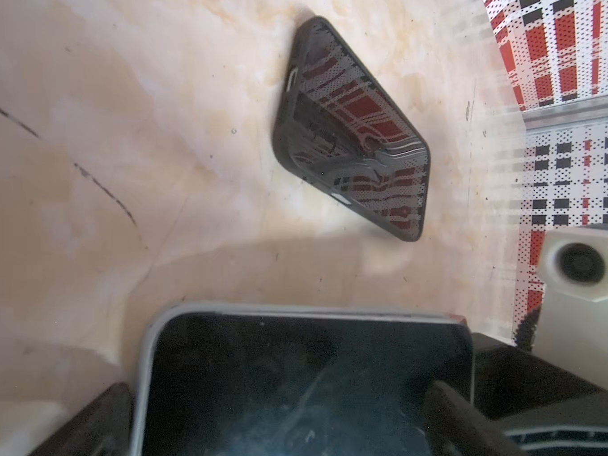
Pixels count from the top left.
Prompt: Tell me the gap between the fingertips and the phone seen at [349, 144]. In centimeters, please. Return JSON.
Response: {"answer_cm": 12.5}

